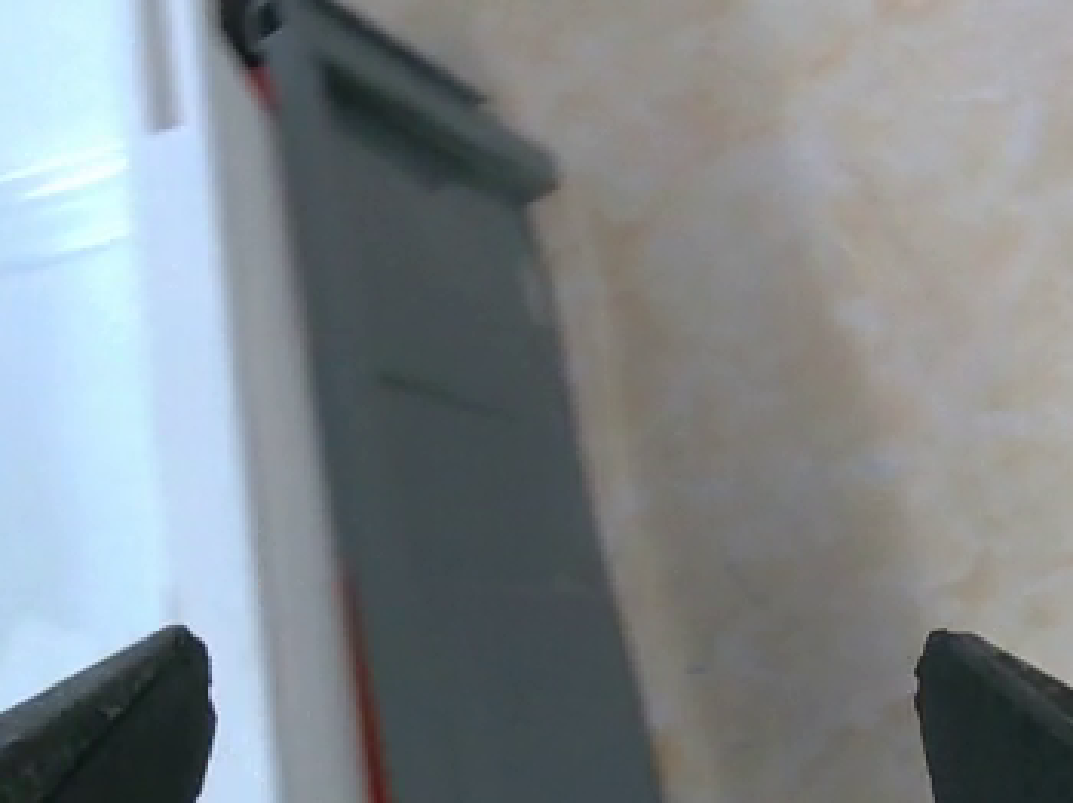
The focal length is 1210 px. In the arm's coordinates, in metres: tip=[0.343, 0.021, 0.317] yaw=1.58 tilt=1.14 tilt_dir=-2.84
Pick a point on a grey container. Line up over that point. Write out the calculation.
Grey container: at (479, 577)
Where the gripper would land: (1055, 698)
Offset right in the picture: about -0.163 m
Offset up in the picture: about 0.038 m
Picture right, in the arm's axes = (cos(yaw), sin(yaw)) = (cos(1.58), sin(1.58)) = (-0.009, 1.000)
Picture up, in the arm's axes = (-sin(yaw), cos(yaw)) = (-1.000, -0.009)
Move = offset right * picture right + offset up * picture up = -0.163 * (-0.009, 1.000) + 0.038 * (-1.000, -0.009) = (-0.037, -0.163) m
New position = tip + move = (0.343, 0.021) + (-0.037, -0.163) = (0.306, -0.142) m
Length of the move = sqrt((-0.037)^2 + (-0.163)^2) = 0.167 m
Lined up before moving (within 0.02 m)? 0.167 >= 0.02, so no
